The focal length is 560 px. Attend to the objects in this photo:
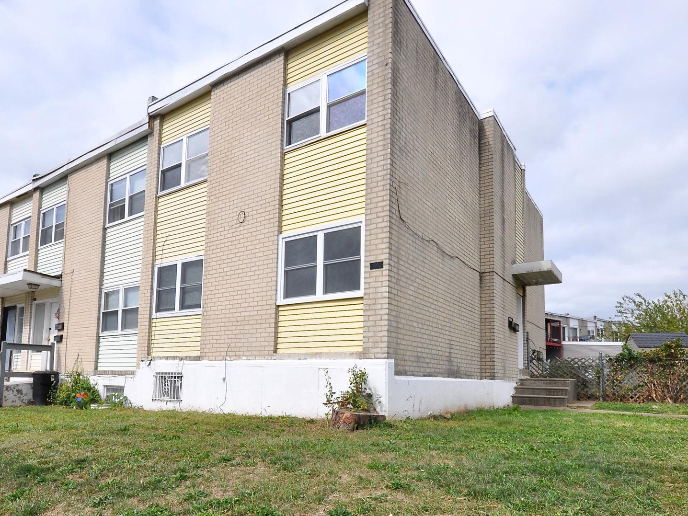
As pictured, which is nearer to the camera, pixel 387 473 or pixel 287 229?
pixel 387 473

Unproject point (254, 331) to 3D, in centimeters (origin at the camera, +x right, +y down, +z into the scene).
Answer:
(-169, 139, 1056)

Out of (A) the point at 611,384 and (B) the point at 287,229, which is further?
(A) the point at 611,384

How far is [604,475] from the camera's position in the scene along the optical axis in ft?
16.1

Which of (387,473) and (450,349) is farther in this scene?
(450,349)

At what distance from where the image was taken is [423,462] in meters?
5.51

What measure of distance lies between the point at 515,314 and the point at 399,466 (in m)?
11.3

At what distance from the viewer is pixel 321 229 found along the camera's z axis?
10.1m

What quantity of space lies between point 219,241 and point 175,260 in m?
1.75

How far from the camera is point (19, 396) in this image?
46.8ft

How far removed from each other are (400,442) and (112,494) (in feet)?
10.7

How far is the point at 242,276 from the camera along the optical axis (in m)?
11.1

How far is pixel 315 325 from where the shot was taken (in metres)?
9.80

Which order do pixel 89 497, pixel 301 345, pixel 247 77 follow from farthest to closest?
1. pixel 247 77
2. pixel 301 345
3. pixel 89 497

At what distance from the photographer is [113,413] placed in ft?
36.2

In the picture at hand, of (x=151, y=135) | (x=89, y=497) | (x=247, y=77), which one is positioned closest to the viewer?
(x=89, y=497)

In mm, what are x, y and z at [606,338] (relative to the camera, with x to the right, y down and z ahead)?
(30881, 9520, 66769)

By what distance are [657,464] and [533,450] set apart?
118 cm

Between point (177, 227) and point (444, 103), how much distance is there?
21.6 ft

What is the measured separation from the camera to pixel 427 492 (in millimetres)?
4473

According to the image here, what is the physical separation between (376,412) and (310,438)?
184 centimetres

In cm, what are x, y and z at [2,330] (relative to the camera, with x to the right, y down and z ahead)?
(-1133, 241, 1849)

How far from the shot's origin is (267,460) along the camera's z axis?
18.4 ft
